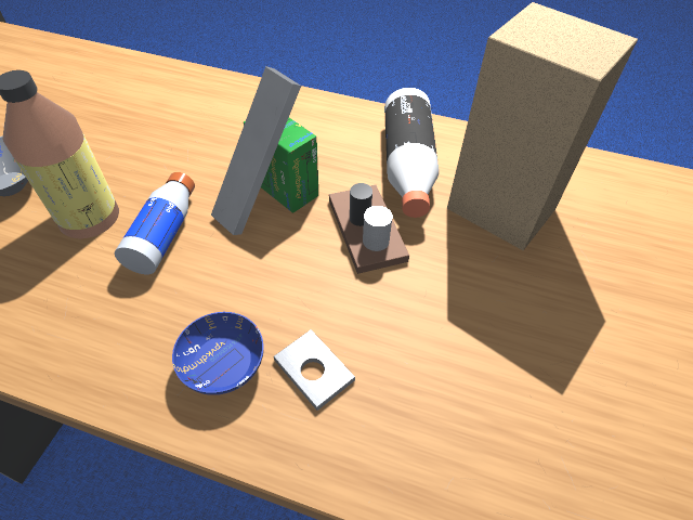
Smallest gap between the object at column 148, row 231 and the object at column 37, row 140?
4.0 centimetres
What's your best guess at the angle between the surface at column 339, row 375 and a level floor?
0°
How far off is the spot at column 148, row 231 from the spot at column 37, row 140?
12.6 centimetres
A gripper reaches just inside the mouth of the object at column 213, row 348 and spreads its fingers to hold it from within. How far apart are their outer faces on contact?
7.8 centimetres
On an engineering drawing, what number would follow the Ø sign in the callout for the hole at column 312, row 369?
2.2 centimetres
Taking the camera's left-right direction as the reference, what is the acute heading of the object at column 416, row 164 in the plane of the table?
89°
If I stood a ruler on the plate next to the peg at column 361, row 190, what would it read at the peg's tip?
4.3 centimetres
